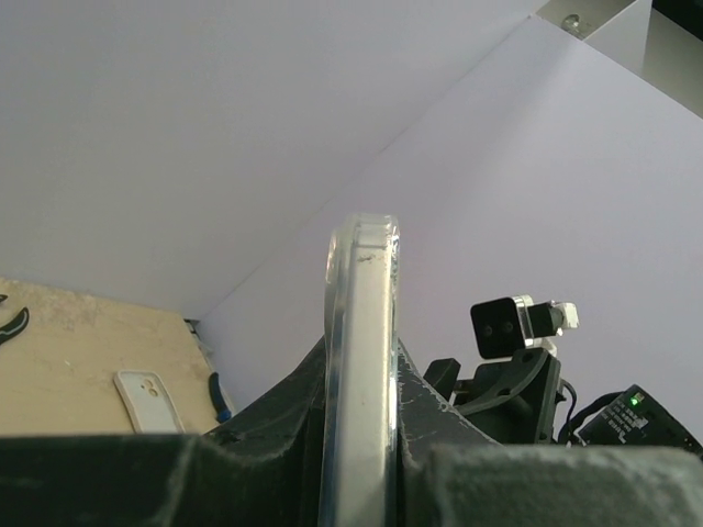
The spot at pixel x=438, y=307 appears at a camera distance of 822 mm.
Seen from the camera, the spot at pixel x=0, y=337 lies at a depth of 594 mm.
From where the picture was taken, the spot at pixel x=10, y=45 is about 490 mm away.
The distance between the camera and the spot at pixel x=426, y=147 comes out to 908 mm.
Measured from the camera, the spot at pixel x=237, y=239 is 903 mm away.
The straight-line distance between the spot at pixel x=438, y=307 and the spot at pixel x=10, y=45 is 659 mm.
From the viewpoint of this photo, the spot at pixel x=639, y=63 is 1144 mm away.
